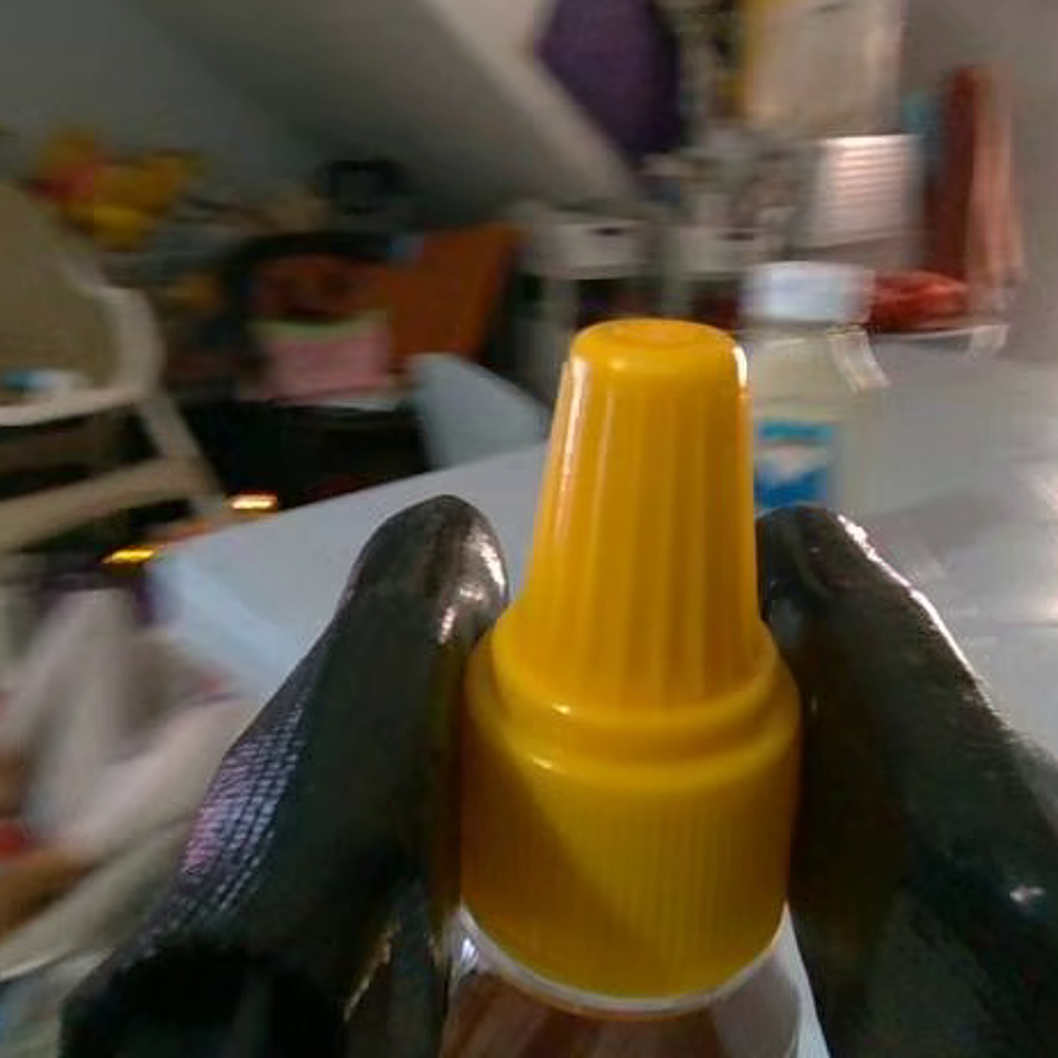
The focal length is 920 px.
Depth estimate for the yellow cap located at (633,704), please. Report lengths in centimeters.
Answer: 7 cm
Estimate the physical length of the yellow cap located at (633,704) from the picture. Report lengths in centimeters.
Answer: 5 cm
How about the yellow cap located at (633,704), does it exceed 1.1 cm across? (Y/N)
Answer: Y
